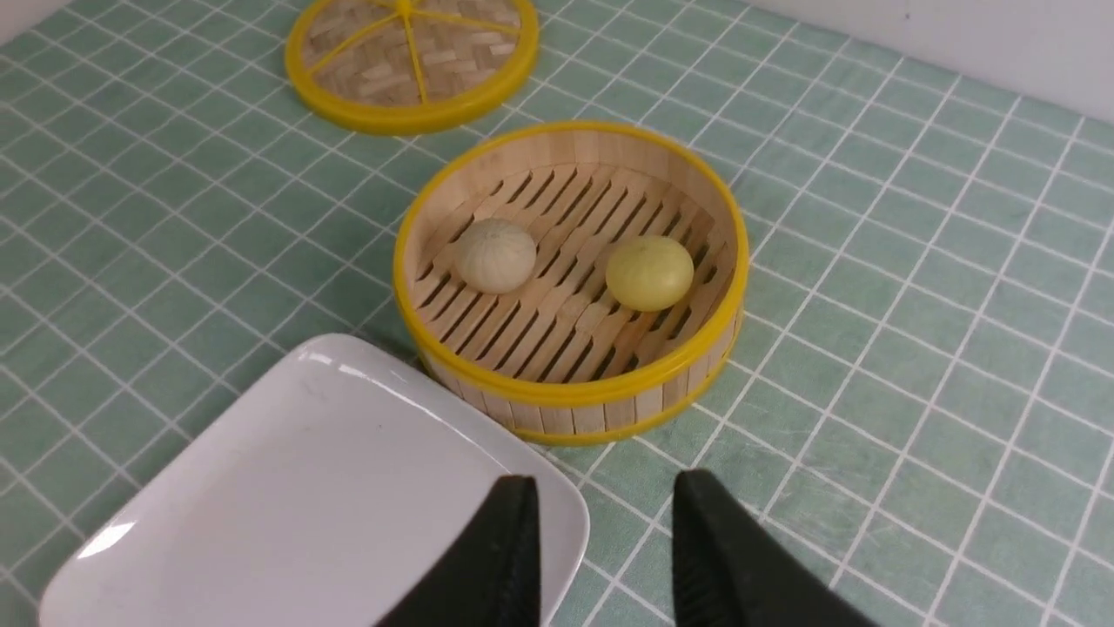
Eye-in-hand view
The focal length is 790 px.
Roughly where is the lid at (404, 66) relative to the camera, in cm? Use x right, y down, z forward for the axes and give x, y, z.
(-14.4, -22.1, 67.1)
